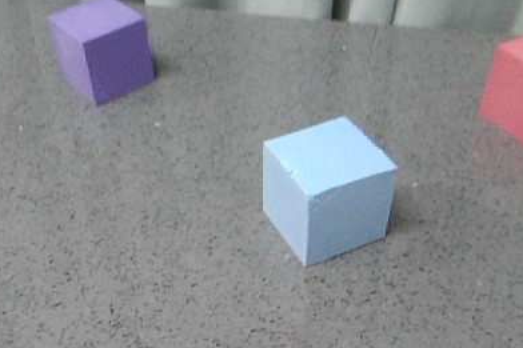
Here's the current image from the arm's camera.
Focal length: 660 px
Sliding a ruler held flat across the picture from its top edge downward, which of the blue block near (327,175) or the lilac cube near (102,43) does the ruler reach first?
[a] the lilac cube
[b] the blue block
a
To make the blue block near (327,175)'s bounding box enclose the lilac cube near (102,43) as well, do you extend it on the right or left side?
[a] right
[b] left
b
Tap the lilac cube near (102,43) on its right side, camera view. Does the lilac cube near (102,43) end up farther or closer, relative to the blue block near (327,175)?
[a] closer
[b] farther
b
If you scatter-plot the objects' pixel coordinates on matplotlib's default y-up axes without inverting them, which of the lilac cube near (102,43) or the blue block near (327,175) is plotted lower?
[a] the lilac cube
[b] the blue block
a
